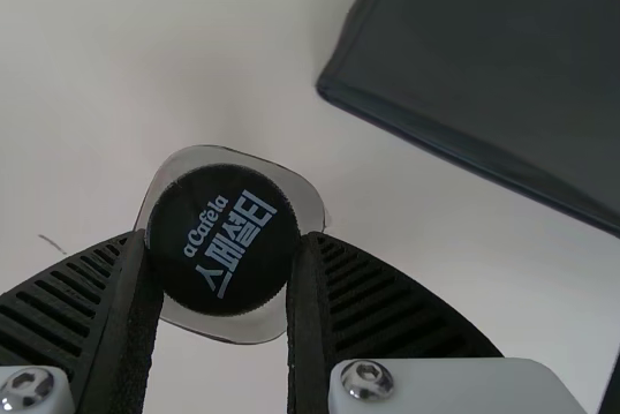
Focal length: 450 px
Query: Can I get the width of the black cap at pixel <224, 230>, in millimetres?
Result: 36
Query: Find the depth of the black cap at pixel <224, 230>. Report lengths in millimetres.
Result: 109
